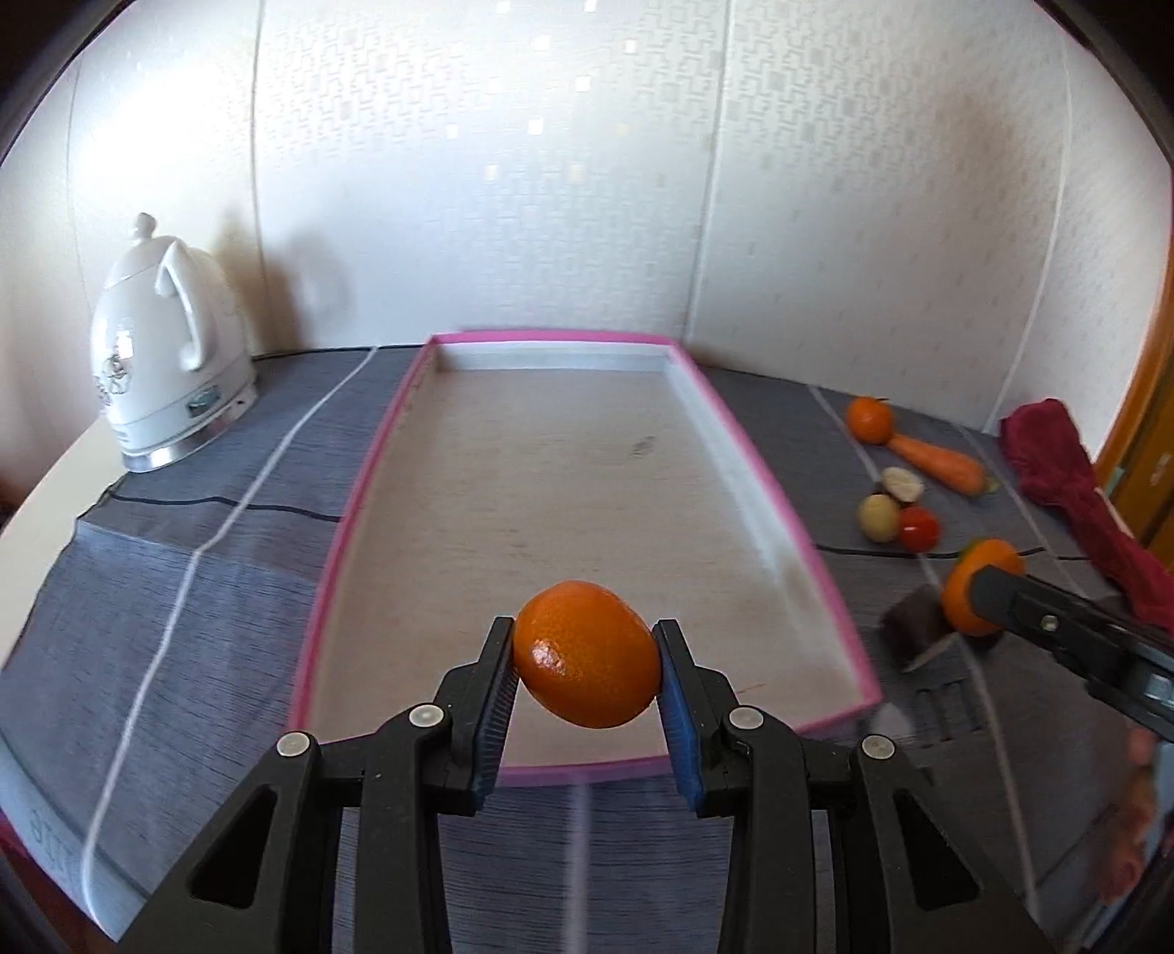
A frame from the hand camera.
Should the camera pan right to bring the grey cloth near column 218, row 700 to the centre of the shot?
no
Which image half, left or right, should the arm drop a lid in so it shares a side with the part of the grey cloth near column 218, row 700?
left
